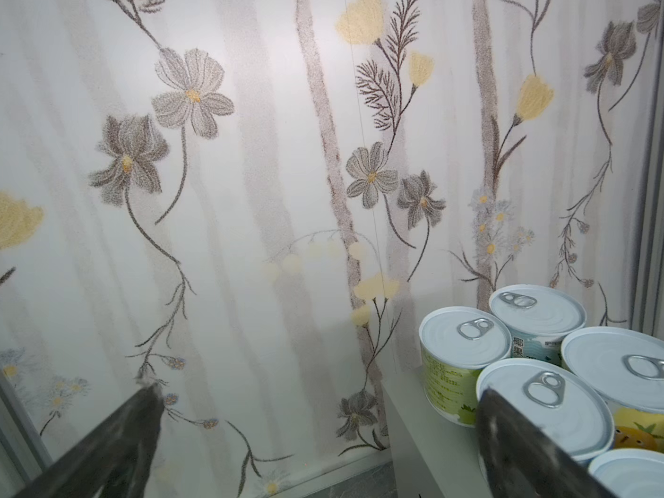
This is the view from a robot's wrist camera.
How much more must the gripper move forward for its fingers to be level with the yellow can seen at [651, 382], in mm? Reply in plain English.
About 78 millimetres, forward only.
How much more must the gripper move forward for its fingers to be level with the green can seen at [464, 337], in mm? Reply in plain English.
About 142 millimetres, forward only.
How far do I shift left or right to line up with the yellow can seen at [651, 382], in mm? Reply in plain English.
That's 224 millimetres right.
